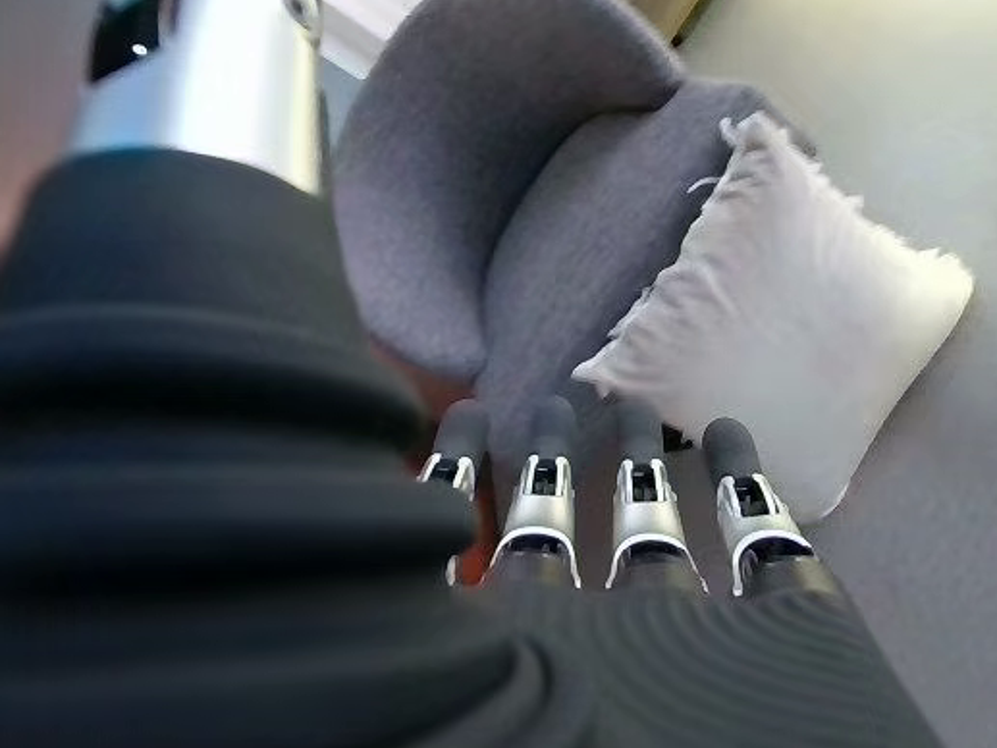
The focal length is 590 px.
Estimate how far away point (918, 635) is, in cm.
69.4
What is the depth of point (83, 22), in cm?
122.6
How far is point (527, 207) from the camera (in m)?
1.260
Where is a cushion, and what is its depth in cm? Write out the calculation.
Location: (795, 319)
Edges: (682, 253), (901, 393)
Span in pixels = sqrt((901 - 682)^2 + (393 - 253)^2) = 260 px
Actual span: about 32.6 cm
Depth = focal length * actual span / span in pixels = 590 * 32.6 / 260 = 74.0 cm
